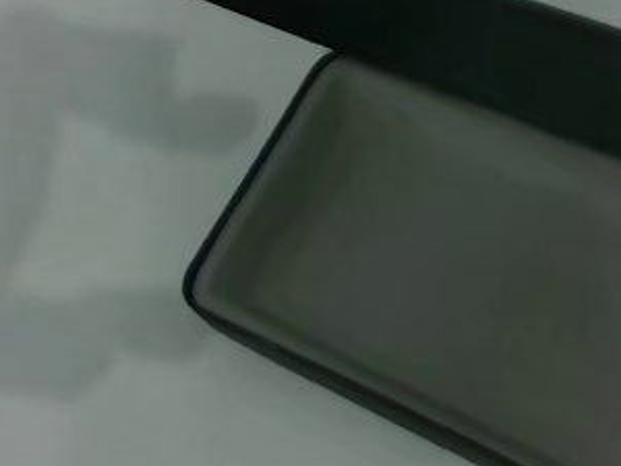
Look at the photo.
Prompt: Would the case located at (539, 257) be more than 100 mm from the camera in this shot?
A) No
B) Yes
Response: B

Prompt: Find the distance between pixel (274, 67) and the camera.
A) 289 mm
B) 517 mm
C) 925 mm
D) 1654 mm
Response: A

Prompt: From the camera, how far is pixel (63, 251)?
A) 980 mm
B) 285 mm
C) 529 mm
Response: B

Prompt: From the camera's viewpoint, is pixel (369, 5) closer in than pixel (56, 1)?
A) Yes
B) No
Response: A

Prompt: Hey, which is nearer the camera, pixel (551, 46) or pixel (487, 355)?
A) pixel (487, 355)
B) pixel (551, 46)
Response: B

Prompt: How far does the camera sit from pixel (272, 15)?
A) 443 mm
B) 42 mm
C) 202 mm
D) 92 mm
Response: C

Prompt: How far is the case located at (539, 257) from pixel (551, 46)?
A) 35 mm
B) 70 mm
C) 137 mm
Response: B

